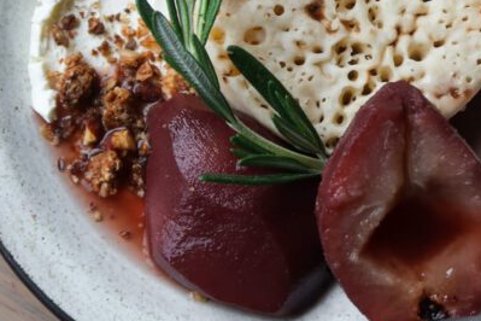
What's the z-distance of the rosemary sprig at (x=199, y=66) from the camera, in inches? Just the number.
20.4
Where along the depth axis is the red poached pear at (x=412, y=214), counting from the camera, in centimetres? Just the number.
51.8
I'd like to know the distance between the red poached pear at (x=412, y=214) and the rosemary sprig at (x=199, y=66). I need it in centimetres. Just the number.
8.2
